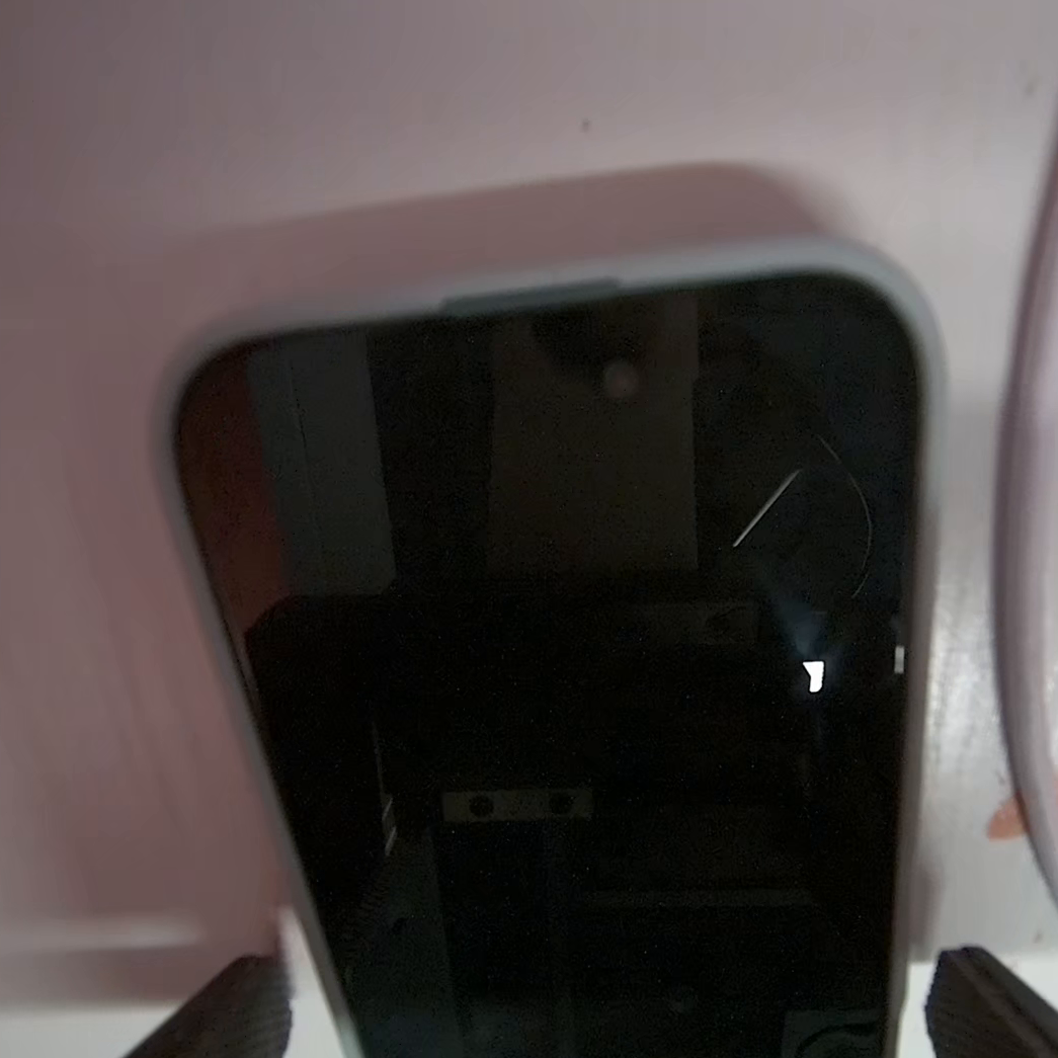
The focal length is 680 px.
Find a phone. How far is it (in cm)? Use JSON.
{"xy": [606, 946], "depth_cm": 8.8}
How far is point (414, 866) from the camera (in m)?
0.08
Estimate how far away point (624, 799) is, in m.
0.08
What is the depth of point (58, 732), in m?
0.08
